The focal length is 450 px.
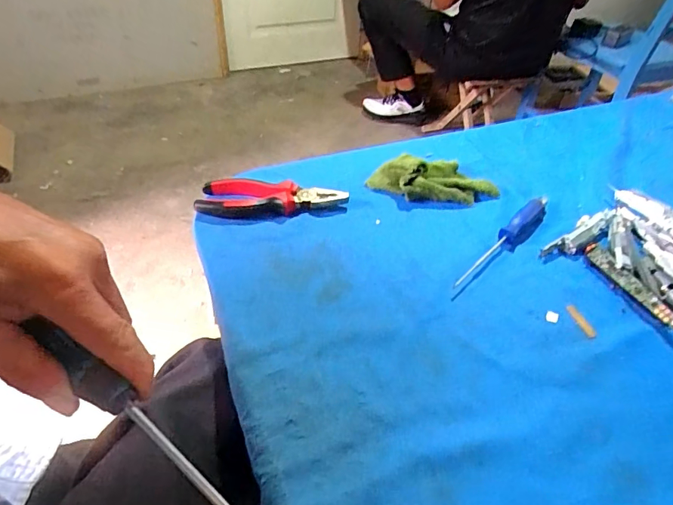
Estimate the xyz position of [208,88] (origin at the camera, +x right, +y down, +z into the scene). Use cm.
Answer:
(-63.1, -80.5, 222.0)

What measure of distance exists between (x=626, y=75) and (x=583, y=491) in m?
1.60

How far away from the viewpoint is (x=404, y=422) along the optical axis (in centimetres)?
32.4

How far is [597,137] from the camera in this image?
645mm

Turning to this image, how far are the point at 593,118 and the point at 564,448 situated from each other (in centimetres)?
55.4

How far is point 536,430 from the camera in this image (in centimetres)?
32.5

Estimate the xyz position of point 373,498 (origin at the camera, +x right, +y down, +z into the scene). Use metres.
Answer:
(0.023, 0.155, 0.285)

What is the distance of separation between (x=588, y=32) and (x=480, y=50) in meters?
0.43

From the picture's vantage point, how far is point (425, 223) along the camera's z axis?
19.46 inches

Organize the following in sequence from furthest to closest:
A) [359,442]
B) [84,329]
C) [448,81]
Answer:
[448,81] → [359,442] → [84,329]

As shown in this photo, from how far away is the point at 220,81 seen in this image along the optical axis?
2270 millimetres

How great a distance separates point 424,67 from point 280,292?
154.4cm

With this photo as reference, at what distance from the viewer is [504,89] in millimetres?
1832

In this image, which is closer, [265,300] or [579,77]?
[265,300]

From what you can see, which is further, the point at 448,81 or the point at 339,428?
the point at 448,81

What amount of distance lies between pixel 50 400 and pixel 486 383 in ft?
0.95

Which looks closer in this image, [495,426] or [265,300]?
[495,426]

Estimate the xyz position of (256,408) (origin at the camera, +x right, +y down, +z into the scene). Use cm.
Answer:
(-5.8, 11.3, 32.8)

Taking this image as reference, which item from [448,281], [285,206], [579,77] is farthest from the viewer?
[579,77]

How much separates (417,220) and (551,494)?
0.28m

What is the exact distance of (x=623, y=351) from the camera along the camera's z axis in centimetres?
38.1

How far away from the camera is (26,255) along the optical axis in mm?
214

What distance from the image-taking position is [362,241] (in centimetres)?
46.7
